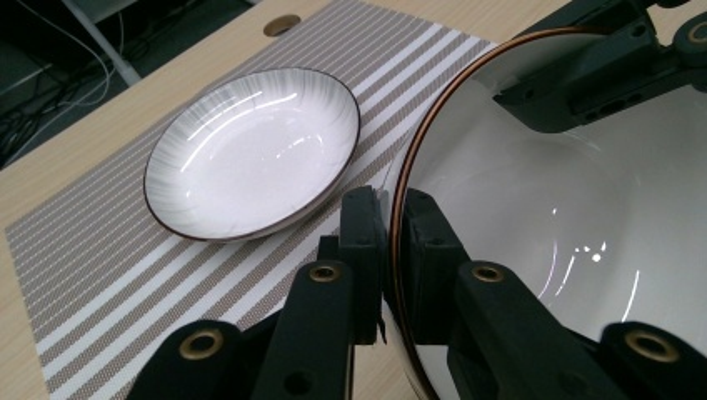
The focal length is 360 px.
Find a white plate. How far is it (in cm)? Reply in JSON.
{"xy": [249, 162], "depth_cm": 31.0}
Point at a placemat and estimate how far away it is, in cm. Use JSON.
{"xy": [120, 280], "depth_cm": 27.5}
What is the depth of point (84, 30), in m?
1.633
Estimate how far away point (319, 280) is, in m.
0.067
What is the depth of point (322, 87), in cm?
32.1
